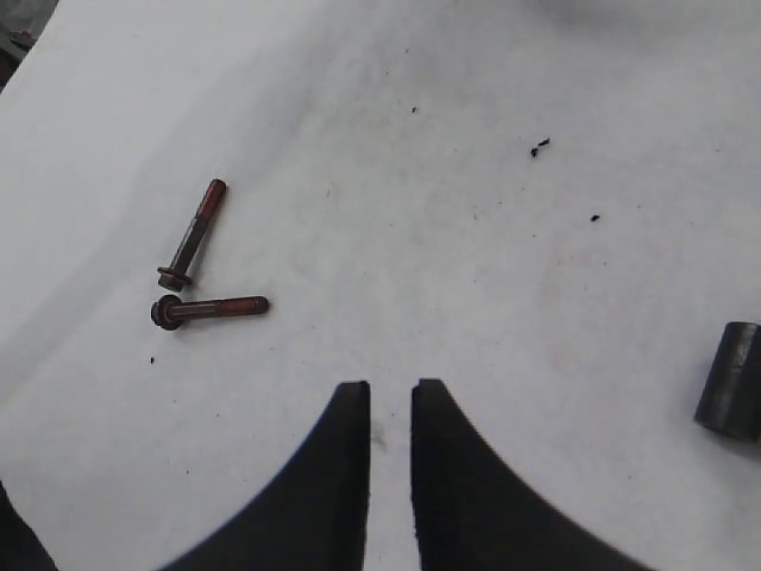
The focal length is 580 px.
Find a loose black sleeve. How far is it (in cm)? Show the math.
Location: (729, 382)
Opposite edges: (727, 322), (727, 437)
Apparent span = 437 − 322 = 115 px
Real span ≈ 3.5 cm
Depth = focal length × real span ÷ apparent span = 580 × 3.5 ÷ 115 = 17.7 cm
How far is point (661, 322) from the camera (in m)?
0.207
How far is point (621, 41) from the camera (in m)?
0.259
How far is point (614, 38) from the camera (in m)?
0.261
